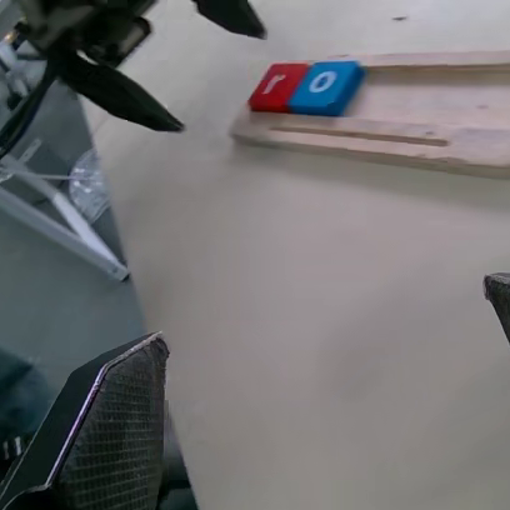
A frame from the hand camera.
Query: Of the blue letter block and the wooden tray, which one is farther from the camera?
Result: blue letter block
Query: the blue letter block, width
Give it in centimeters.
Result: 3.2
